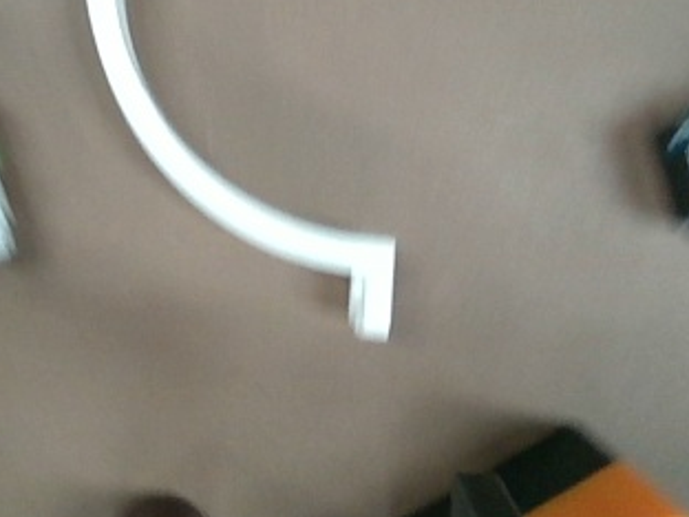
How far back from the lens is point (440, 401)? Give it in cm. No need to be exact. Leave out the unit. 27
How far back from the lens is point (363, 361)? Give it in cm. No need to be exact. Leave out the unit. 26
How far back from the lens is point (58, 370)? Give it in cm. No need to be exact. Leave out the unit. 25
